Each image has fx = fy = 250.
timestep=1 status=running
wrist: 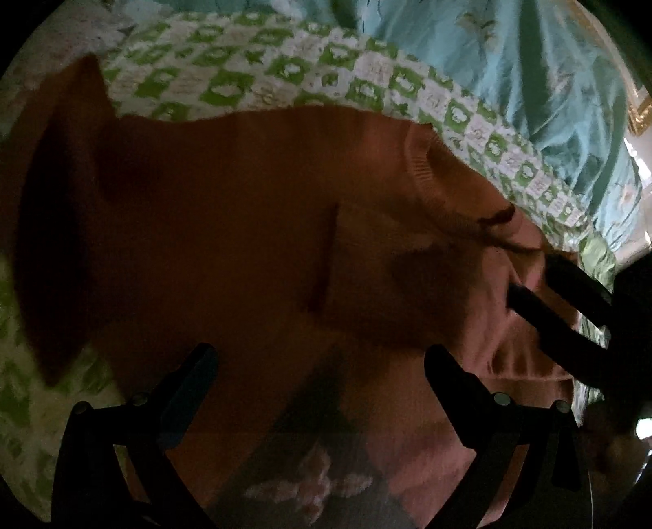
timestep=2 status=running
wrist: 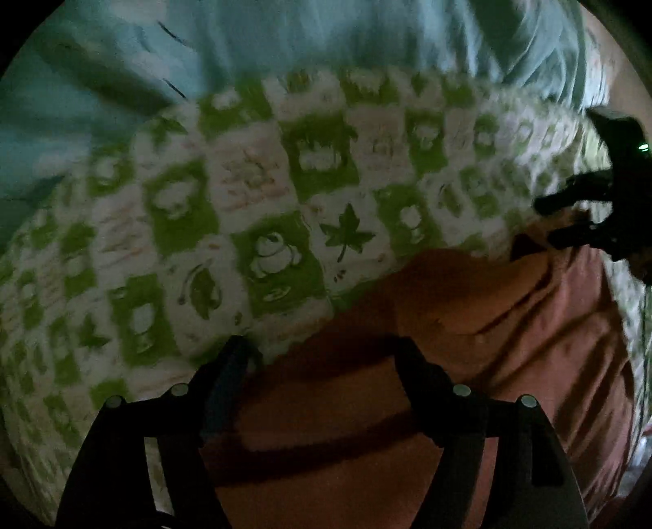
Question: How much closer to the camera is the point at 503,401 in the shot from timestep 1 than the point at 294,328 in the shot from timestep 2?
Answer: 5.0 cm

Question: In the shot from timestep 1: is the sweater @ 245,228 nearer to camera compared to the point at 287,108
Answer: yes

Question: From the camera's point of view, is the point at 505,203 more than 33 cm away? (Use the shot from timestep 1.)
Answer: no

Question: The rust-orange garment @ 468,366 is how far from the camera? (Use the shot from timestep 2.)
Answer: roughly 11.9 cm

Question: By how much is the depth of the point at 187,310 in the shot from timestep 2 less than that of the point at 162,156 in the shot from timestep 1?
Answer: 3.0 cm

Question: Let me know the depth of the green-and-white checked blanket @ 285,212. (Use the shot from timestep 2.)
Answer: roughly 11.2 cm

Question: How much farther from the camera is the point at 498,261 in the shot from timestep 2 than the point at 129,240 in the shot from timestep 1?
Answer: 2.0 cm

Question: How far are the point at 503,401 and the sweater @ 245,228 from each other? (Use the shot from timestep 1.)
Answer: roughly 14.8 cm

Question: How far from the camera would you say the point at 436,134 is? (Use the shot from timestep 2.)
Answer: roughly 13.0 cm

